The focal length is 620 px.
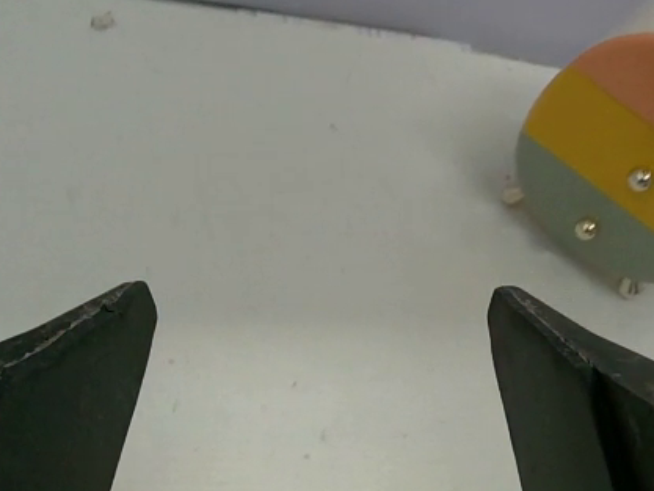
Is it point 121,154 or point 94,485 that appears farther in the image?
point 121,154

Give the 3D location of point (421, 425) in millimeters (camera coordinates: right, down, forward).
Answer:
(75, 143, 491)

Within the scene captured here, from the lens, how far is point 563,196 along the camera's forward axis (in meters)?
0.593

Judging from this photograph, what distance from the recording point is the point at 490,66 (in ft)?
2.636

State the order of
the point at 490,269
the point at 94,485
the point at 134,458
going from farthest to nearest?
the point at 490,269
the point at 134,458
the point at 94,485

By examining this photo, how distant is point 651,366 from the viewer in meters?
0.092

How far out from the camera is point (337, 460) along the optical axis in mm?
458

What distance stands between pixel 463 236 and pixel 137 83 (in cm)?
36.0

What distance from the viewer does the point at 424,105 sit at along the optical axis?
717mm

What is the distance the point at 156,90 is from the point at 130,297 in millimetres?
518

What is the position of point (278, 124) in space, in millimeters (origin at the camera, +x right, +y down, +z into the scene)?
(-50, -124, 633)

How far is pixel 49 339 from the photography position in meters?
0.105

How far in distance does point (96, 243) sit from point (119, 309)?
0.397m

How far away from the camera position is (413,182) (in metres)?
0.640

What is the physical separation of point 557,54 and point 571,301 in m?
0.448

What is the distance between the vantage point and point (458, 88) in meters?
0.756

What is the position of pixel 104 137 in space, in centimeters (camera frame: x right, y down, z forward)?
(-20.3, -9.9, 56.3)

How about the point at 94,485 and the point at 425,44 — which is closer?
the point at 94,485

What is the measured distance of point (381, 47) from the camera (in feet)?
2.494

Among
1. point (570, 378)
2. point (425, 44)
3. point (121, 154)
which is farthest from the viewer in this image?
point (425, 44)

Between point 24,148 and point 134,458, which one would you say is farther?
point 24,148

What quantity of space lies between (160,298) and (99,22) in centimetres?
33.4

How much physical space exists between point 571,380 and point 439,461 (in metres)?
0.411
